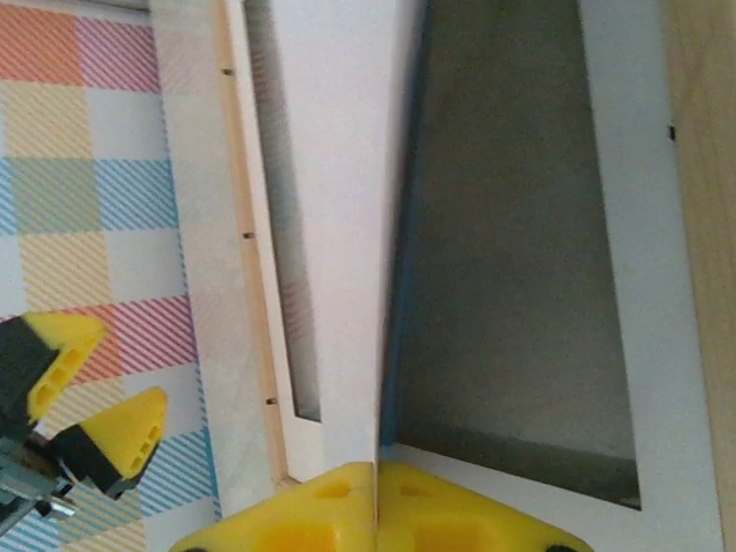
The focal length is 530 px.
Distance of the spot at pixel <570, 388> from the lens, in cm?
I'd estimate 21.6 centimetres.

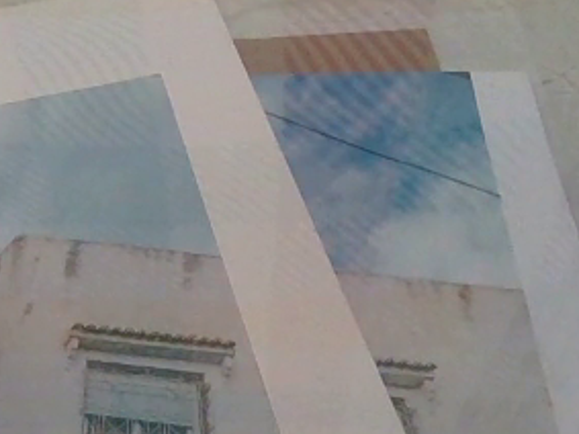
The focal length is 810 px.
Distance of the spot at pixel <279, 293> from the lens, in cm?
I'd estimate 19.7 centimetres.

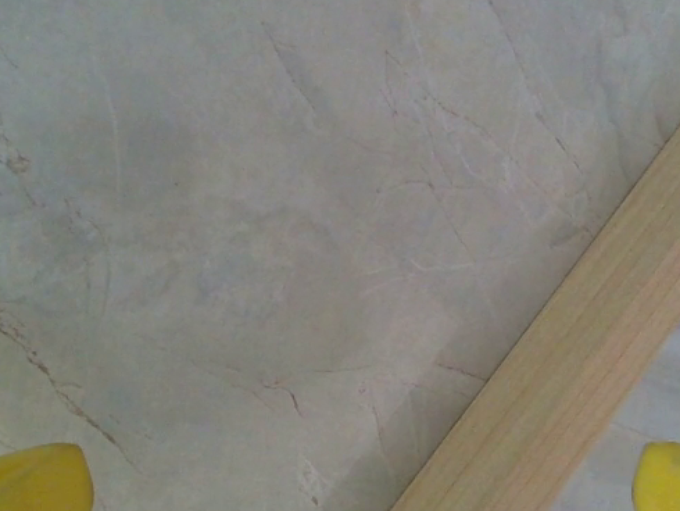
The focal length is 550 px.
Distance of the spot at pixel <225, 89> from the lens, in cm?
I'd estimate 11.6 centimetres.

